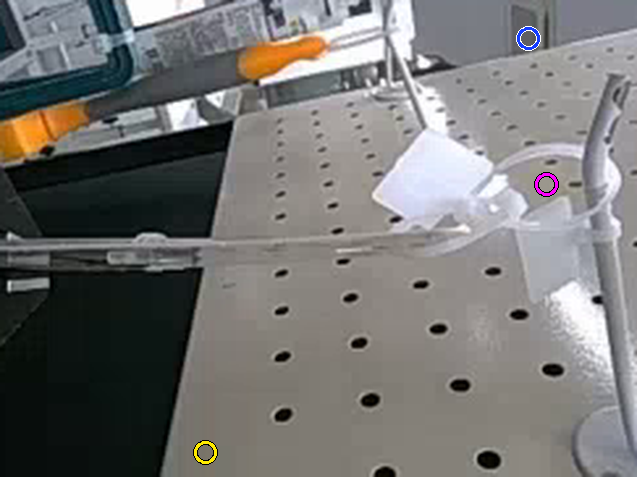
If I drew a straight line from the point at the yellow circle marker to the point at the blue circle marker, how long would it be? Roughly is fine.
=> 449 centimetres
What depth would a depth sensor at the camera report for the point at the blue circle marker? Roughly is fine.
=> 415 centimetres
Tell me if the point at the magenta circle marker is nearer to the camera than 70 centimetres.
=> yes
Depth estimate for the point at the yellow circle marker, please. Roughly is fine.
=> 18 centimetres
